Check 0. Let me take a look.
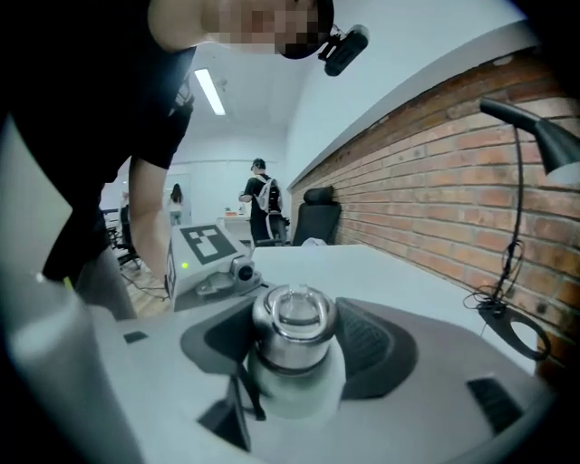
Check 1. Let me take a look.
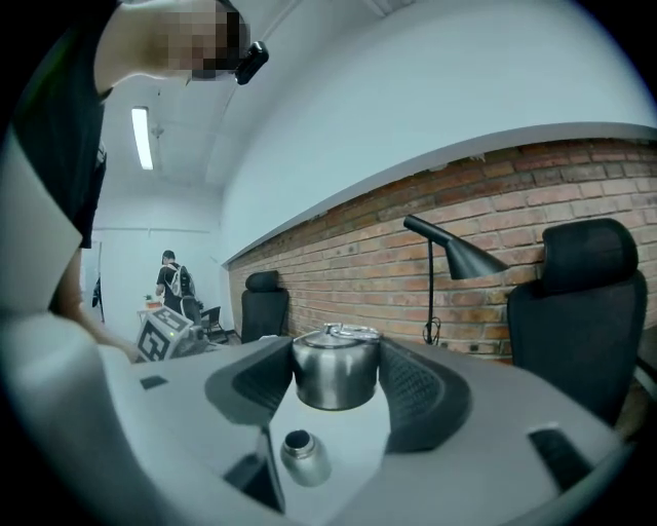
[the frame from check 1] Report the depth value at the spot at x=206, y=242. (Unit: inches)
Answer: Approximately 107.7 inches
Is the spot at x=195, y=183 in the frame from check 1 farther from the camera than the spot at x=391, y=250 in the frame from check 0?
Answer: Yes
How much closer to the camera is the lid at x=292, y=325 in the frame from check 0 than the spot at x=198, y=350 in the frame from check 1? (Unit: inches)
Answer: 4.0 inches
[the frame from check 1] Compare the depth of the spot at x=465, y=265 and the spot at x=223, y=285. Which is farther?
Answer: The spot at x=223, y=285
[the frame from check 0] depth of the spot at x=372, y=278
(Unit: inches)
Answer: Approximately 14.6 inches
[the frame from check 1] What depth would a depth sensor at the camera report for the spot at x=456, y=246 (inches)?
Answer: Approximately 13.1 inches
